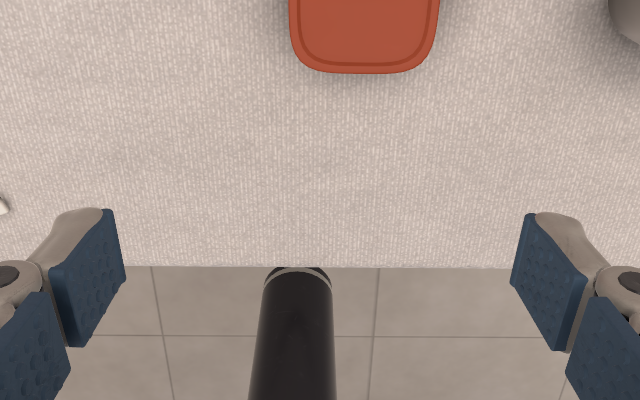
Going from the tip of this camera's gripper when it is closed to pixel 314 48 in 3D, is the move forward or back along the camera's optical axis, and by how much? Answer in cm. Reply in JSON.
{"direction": "forward", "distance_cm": 17.3}

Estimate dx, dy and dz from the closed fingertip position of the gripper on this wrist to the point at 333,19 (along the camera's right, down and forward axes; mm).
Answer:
(8, -119, 165)

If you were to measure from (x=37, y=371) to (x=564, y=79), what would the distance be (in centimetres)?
38.3

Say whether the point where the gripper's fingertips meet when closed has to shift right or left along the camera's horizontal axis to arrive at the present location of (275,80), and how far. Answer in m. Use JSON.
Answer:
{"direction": "left", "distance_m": 0.032}

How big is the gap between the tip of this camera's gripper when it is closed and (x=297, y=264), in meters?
0.320

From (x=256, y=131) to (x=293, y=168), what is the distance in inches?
1.64

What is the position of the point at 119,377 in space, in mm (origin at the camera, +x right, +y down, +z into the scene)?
(-603, 534, 1549)

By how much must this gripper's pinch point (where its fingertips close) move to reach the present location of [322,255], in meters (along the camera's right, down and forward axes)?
(0.002, 0.036, 0.310)

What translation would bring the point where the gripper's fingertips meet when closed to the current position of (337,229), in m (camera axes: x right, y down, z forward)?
(0.015, 0.013, 0.298)

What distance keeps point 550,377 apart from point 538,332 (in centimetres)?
19.5

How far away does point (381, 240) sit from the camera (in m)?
0.443

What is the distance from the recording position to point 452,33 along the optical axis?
36.1 cm

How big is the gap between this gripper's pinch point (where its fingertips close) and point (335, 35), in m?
0.203

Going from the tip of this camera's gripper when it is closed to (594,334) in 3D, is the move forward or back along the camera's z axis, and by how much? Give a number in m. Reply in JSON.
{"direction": "back", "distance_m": 0.038}

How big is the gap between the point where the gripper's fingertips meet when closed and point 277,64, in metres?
0.257

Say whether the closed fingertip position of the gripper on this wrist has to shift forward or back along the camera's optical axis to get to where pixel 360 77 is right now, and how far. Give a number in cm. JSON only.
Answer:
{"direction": "forward", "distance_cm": 23.6}

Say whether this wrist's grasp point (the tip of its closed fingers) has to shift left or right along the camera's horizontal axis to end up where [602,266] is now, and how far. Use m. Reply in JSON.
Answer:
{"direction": "right", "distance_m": 0.062}

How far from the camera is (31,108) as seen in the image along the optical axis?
0.385m

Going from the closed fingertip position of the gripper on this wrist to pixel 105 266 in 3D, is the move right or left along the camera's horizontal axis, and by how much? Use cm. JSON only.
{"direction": "left", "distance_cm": 5.4}

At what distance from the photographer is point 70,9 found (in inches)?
13.85
